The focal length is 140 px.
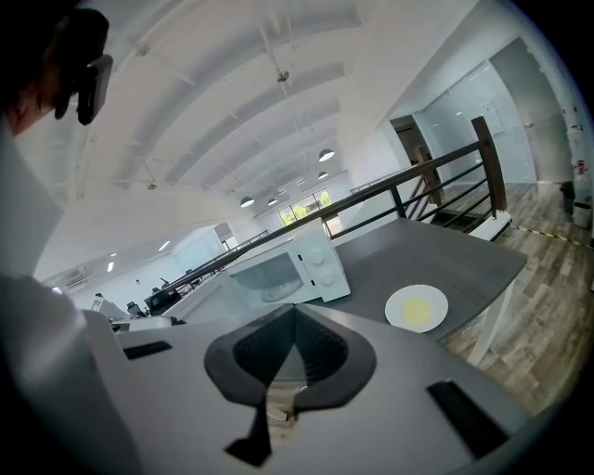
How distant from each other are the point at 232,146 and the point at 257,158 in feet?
3.924

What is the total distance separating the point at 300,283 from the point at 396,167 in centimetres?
429.9

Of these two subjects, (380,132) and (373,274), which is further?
(380,132)

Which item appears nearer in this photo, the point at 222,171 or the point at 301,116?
the point at 301,116

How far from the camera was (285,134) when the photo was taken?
13.251ft

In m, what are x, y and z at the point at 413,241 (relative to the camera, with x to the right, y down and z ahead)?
(0.553, 0.018, 0.547)

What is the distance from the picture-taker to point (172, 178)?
331.5cm

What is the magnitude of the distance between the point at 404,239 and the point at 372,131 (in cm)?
423.5

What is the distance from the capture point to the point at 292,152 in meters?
5.163

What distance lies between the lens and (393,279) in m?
0.422

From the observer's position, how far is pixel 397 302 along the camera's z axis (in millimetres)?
324

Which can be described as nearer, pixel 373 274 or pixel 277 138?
pixel 373 274

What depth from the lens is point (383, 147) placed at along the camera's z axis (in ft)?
10.385

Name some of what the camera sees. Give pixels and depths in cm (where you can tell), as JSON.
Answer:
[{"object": "plate", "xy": [417, 307], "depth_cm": 27.4}, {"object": "microwave", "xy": [277, 270]}, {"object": "dark railing", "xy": [436, 176]}]

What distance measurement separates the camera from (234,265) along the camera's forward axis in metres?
0.541

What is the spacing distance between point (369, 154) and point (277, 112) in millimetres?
3202

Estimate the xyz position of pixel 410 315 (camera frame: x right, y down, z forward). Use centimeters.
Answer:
(28.8, 19.5, 26.6)

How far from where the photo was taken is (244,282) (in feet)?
2.103
